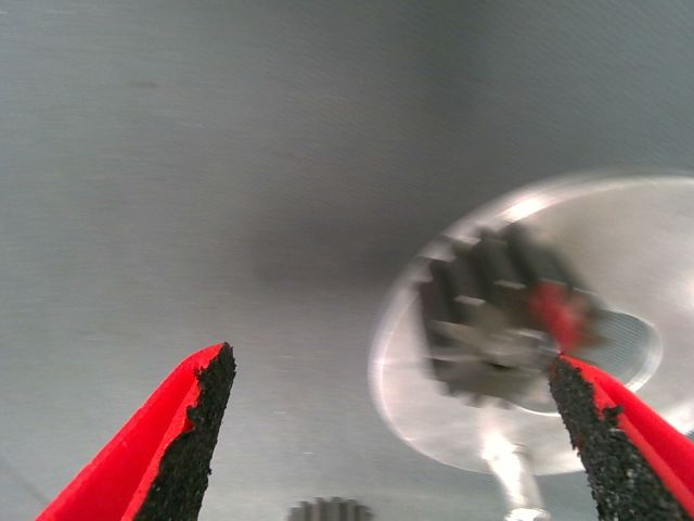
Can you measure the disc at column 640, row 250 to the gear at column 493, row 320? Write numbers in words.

five centimetres

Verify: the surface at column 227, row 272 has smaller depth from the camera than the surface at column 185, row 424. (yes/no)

no

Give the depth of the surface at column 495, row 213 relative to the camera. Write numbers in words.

eleven centimetres

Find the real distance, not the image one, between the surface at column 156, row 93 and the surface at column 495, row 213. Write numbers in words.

nine centimetres

